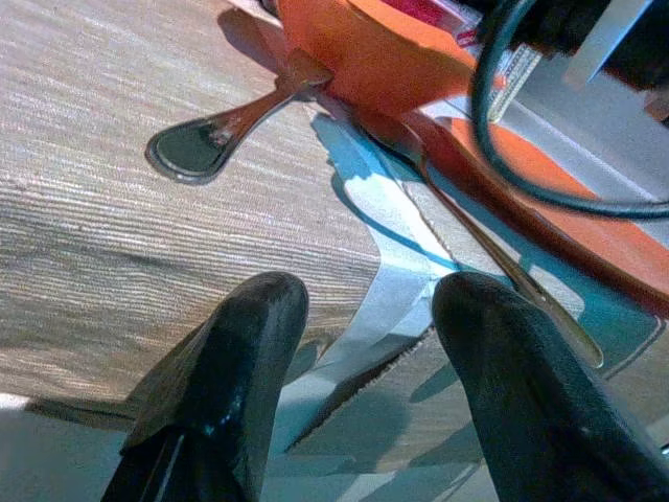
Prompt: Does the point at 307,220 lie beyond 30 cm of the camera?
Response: no

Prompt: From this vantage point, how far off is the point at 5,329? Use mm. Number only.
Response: 105

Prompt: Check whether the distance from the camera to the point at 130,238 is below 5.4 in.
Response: yes

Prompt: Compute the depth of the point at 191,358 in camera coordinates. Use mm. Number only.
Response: 66

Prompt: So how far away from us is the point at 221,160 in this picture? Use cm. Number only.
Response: 13.2

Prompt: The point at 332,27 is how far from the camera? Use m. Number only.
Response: 0.217

